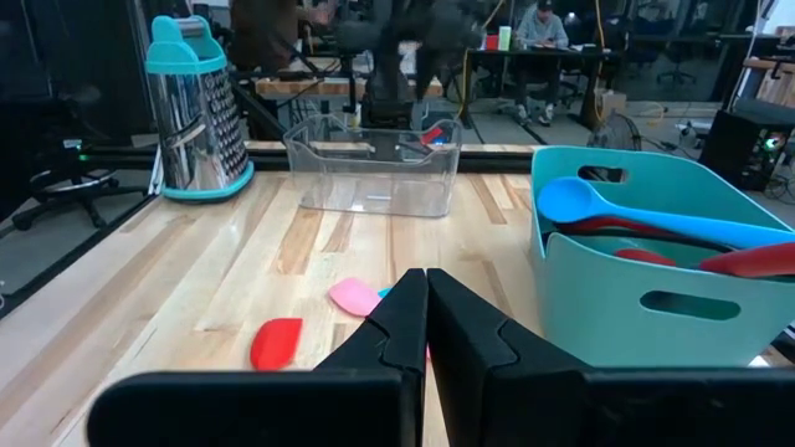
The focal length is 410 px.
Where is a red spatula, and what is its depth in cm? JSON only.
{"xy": [275, 343], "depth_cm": 35.8}
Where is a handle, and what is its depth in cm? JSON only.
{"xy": [738, 235], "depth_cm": 31.1}
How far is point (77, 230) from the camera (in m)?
2.181
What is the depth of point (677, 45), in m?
4.060
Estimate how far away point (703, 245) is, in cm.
33.8
